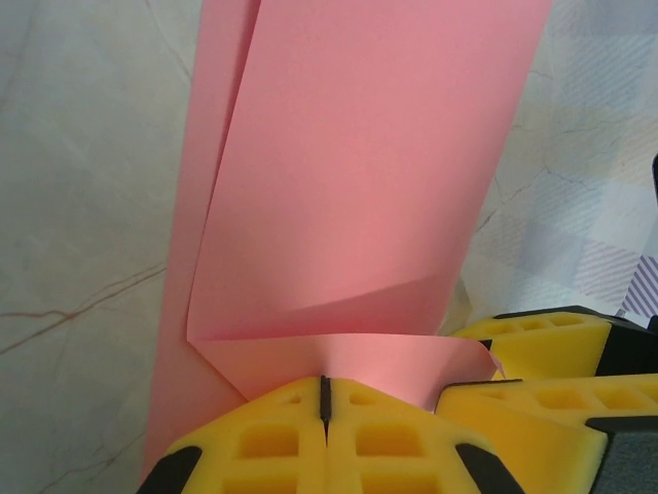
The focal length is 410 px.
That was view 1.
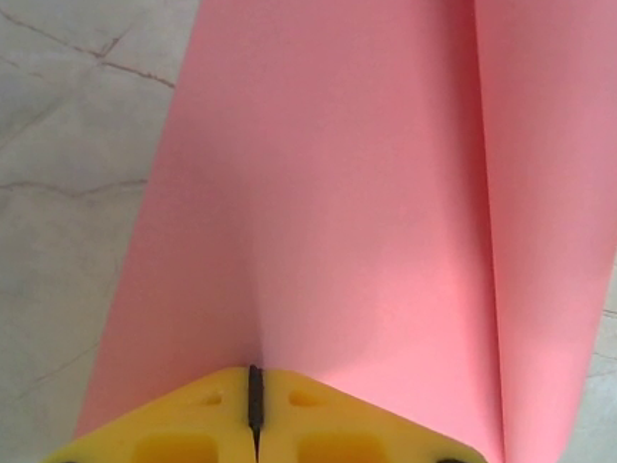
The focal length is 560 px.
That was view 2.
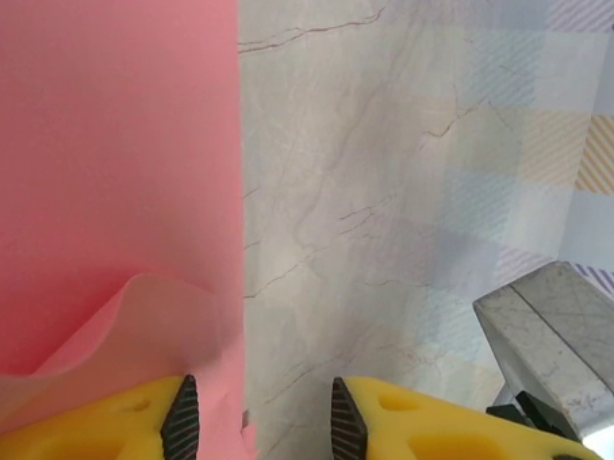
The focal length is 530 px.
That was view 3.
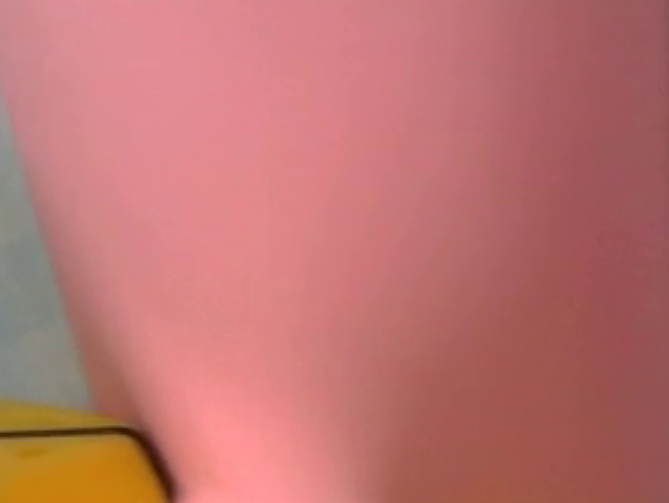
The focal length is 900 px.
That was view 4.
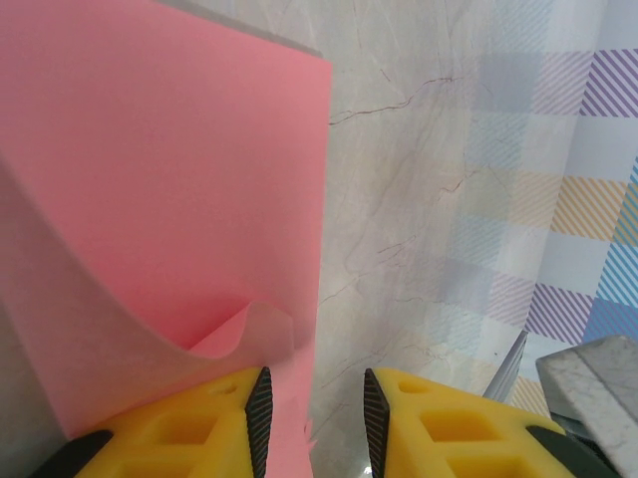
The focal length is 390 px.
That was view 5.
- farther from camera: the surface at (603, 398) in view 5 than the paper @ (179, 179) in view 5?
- yes
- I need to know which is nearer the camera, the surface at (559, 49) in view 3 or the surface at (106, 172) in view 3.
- the surface at (106, 172) in view 3
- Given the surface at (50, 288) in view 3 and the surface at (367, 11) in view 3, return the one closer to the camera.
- the surface at (50, 288) in view 3
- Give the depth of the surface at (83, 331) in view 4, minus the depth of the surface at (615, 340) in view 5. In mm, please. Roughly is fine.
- 33 millimetres
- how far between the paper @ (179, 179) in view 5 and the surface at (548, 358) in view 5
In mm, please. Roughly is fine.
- 103 millimetres
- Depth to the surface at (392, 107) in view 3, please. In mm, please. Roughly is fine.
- 150 millimetres
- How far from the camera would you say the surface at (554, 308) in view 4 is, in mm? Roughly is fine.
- 71 millimetres
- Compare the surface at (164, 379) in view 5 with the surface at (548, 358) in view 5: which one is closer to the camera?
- the surface at (164, 379) in view 5
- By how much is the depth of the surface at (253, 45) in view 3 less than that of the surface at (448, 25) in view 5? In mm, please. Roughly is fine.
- 46 millimetres
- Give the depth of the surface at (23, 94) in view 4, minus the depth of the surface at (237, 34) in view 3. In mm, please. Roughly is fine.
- 30 millimetres
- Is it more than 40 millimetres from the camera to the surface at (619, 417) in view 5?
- yes
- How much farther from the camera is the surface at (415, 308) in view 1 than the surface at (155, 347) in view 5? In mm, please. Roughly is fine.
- 51 millimetres
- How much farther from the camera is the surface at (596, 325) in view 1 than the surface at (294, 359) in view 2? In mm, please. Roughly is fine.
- 40 millimetres
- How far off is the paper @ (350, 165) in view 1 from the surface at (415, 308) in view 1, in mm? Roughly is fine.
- 57 millimetres
